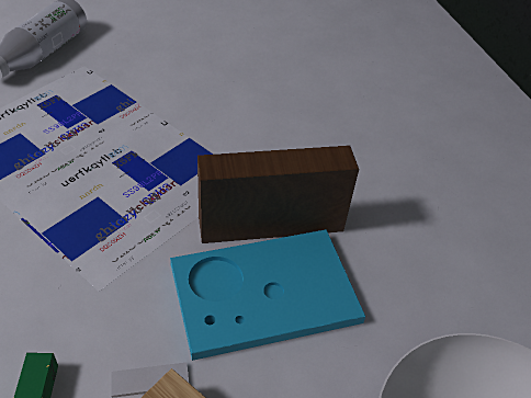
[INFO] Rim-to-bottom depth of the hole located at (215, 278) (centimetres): 0.6
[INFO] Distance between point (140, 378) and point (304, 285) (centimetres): 17.0
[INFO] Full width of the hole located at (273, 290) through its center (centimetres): 1.9
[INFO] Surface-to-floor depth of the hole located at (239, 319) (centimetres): 0.5
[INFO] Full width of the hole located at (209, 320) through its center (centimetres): 1.0
